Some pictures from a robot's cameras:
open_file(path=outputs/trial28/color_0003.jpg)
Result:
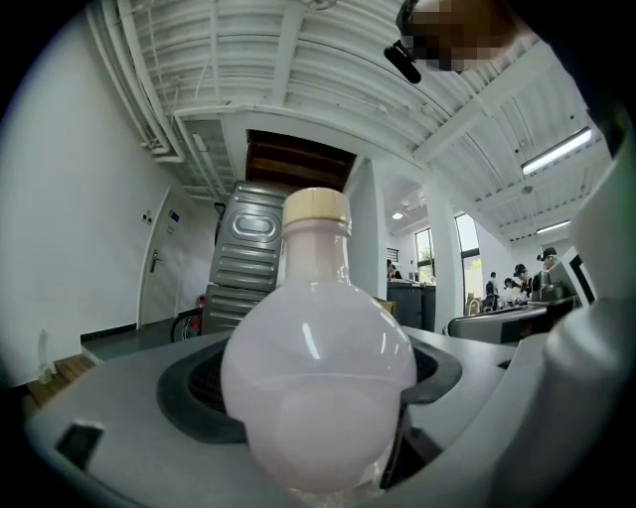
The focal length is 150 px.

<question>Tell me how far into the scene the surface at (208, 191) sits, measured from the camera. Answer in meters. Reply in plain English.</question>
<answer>2.13 metres.</answer>
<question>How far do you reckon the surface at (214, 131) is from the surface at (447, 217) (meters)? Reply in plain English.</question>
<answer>Approximately 2.90 metres.</answer>
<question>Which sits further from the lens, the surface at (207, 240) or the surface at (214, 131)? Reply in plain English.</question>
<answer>The surface at (207, 240), it's more distant.</answer>
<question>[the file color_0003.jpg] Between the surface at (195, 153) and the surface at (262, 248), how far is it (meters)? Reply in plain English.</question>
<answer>Around 1.61 metres.</answer>
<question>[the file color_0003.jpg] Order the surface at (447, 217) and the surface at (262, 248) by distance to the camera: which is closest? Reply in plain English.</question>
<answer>The surface at (262, 248) is closer to the camera.</answer>
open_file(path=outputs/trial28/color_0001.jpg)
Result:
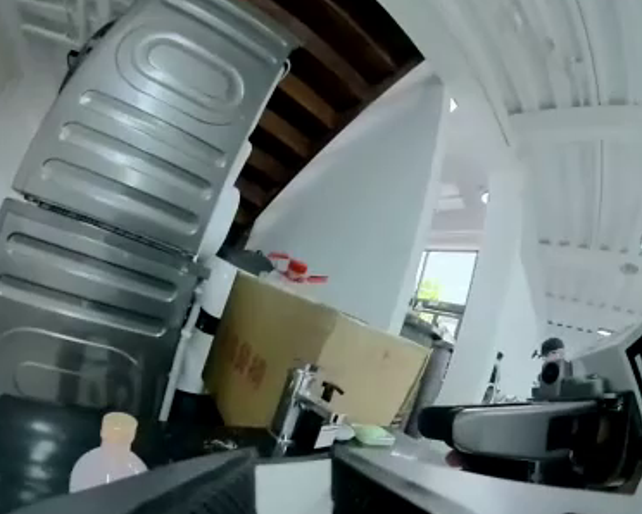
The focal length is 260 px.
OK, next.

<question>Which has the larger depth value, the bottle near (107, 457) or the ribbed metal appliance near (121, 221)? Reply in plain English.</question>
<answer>The ribbed metal appliance is further away.</answer>
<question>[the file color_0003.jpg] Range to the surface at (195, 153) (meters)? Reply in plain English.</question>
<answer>I'd estimate 1.28 metres.</answer>
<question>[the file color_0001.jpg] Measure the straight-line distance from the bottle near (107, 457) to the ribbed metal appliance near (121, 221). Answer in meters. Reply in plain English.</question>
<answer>Roughly 0.52 metres in a straight line.</answer>
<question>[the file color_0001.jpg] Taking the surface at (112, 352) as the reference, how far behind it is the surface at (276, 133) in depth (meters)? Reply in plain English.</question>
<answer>1.26 metres, approximately.</answer>
